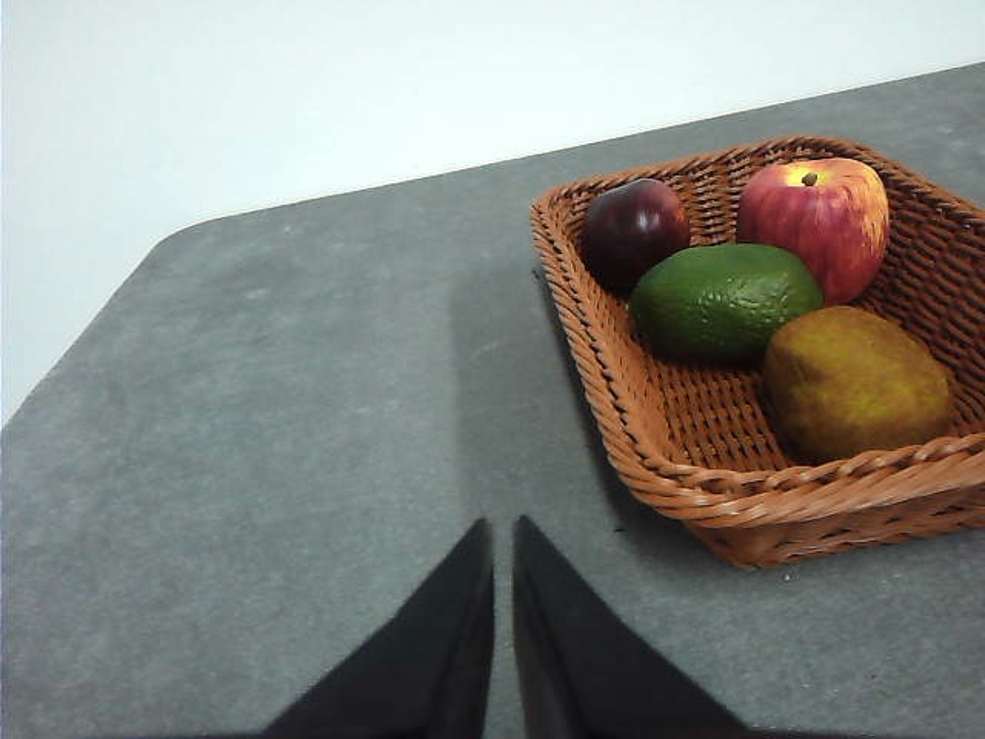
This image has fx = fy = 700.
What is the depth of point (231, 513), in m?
0.326
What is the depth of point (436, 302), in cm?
47.2
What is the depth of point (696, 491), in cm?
20.3
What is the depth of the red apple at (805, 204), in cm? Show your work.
Real size ~ 7.3 cm
Edges: (758, 171), (882, 260)
Size in the image = sqrt((882 - 758)**2 + (260 - 171)**2) = 153 px
Distance from the camera = focal length * real size / size in the image = 700 * 7.3 / 153 = 33.4 cm
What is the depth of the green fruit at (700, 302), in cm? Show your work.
Real size ~ 8.5 cm
Edges: (630, 302), (822, 302)
Size in the image = 822 - 630 = 192 px
Distance from the camera = focal length * real size / size in the image = 700 * 8.5 / 192 = 31.0 cm
